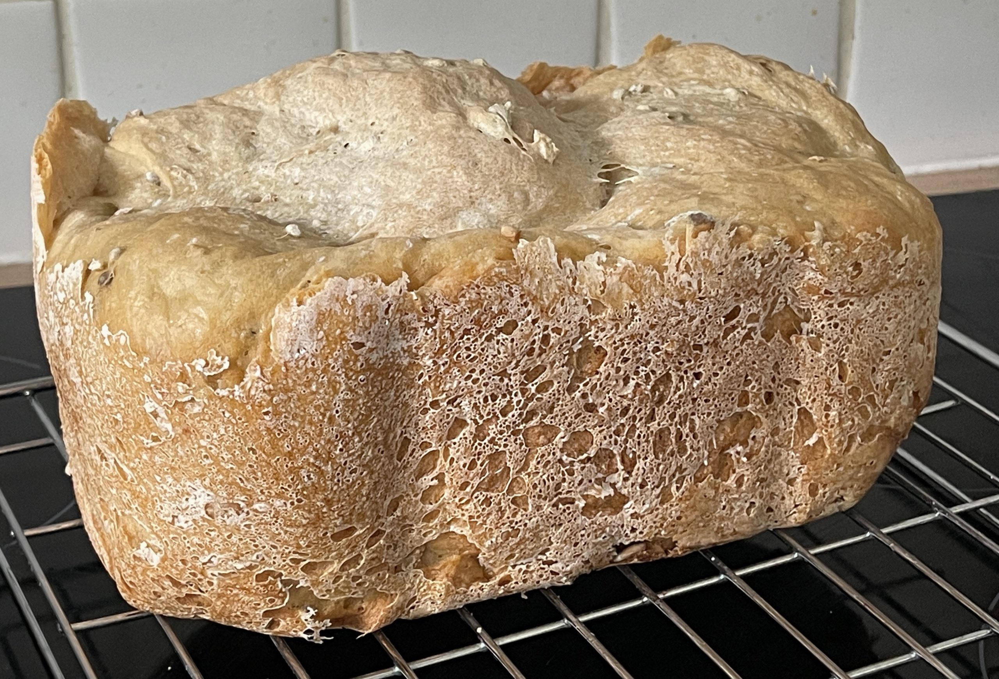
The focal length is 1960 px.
The longest visible dimension of the bread machine loaf shape is 7.5 in.
From where the picture was taken, the bread machine loaf shape is about 15.6 in away.
